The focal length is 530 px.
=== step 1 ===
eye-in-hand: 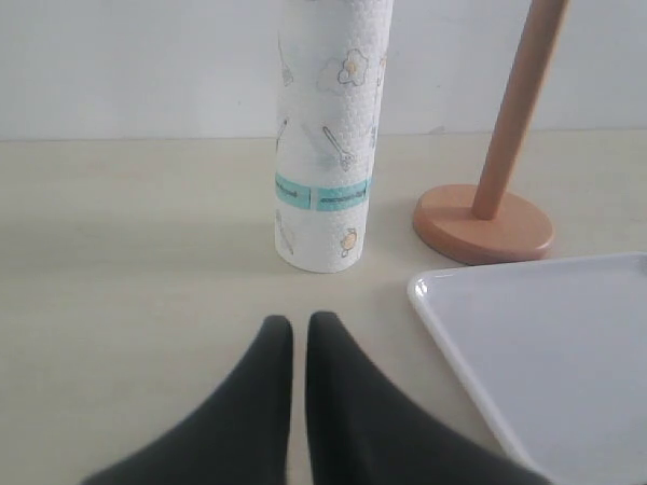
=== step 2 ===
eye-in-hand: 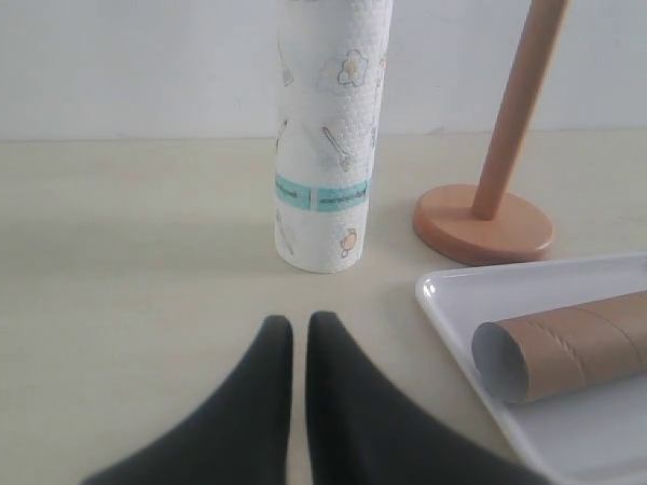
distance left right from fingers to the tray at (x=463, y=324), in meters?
0.120 m to the right

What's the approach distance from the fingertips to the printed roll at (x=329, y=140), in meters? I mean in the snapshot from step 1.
0.283 m

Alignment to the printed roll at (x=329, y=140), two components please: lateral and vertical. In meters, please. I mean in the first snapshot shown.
0.020 m to the right, 0.001 m up

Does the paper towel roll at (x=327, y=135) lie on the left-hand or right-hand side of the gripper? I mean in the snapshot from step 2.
right

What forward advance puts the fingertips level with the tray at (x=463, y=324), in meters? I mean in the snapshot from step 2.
0.247 m

